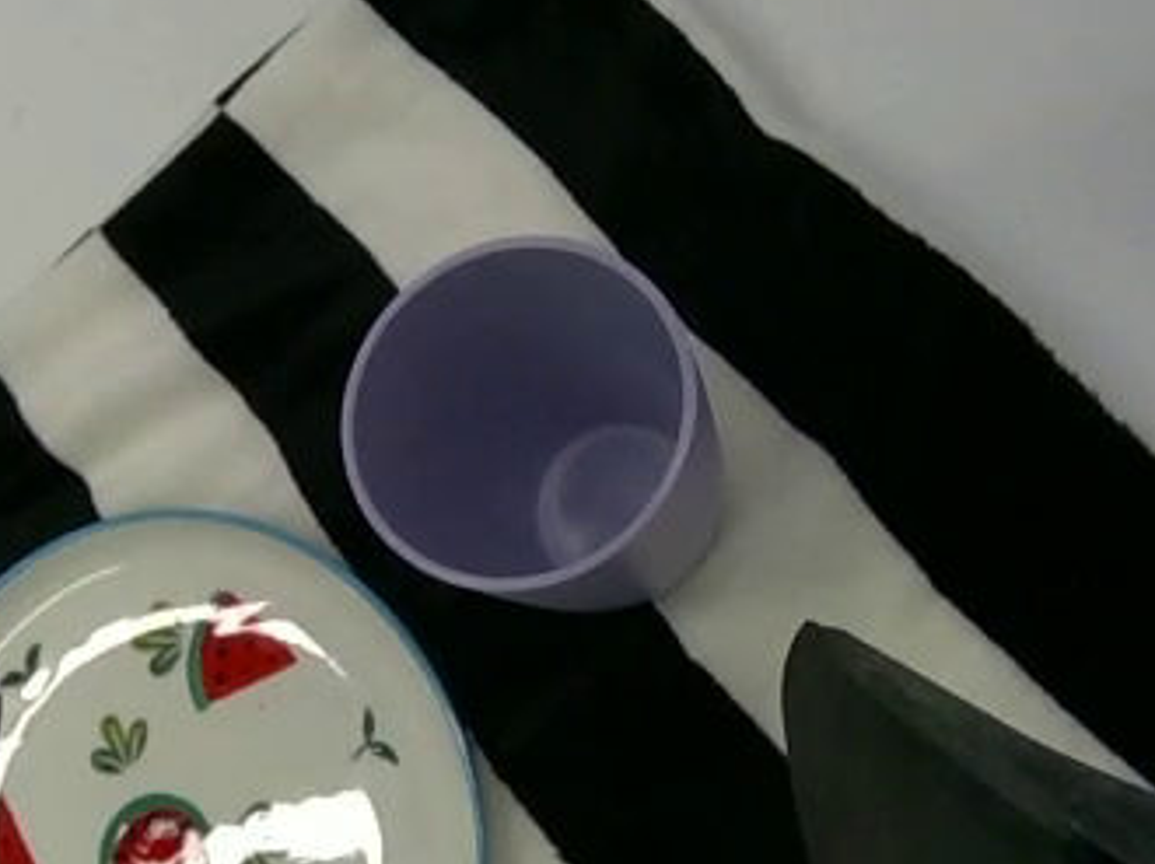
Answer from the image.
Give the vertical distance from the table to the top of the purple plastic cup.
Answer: 10.4 centimeters.
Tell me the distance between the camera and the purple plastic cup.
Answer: 36.7 centimeters.
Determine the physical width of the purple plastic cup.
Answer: 8.0 centimeters.
